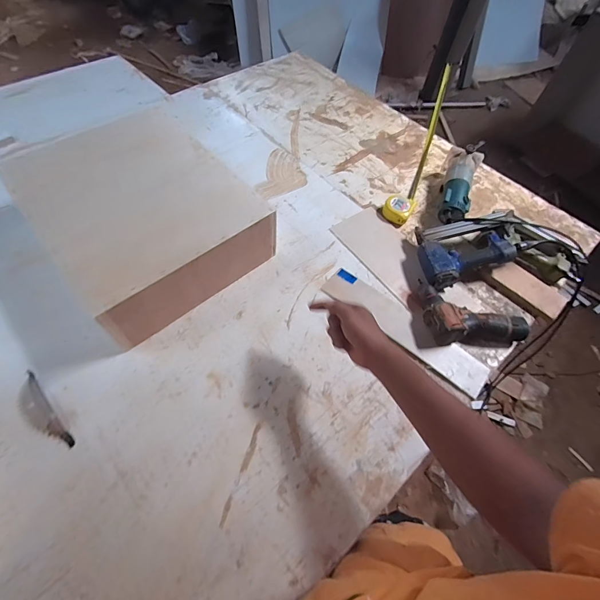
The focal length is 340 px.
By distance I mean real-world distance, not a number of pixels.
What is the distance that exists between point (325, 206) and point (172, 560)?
78.0 cm

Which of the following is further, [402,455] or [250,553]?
[402,455]

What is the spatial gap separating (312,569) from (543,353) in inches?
58.73

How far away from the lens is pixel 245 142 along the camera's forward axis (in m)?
0.99

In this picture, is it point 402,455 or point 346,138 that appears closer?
point 402,455

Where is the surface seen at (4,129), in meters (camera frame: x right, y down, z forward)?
(-0.850, -0.491, 0.982)

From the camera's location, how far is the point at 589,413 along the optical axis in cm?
145.8

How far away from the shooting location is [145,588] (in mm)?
484

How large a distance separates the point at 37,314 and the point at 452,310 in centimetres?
85.6

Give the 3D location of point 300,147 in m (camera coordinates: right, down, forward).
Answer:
(0.001, -0.449, 1.010)

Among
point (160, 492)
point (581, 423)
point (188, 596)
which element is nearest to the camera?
point (188, 596)

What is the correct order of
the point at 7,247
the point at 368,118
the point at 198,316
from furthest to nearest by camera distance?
1. the point at 368,118
2. the point at 7,247
3. the point at 198,316

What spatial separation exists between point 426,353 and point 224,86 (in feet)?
3.45

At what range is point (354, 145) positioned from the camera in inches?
40.73

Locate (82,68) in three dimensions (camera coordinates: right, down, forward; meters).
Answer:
(-0.718, -0.762, 1.127)

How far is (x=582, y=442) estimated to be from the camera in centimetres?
139.7

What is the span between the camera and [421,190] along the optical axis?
942mm

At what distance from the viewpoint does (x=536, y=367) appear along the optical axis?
4.997ft

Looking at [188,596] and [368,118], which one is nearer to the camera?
[188,596]

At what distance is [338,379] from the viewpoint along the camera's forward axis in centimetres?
66.4

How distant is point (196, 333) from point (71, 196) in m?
0.37

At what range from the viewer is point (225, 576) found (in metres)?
0.50

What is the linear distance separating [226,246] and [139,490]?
438 mm
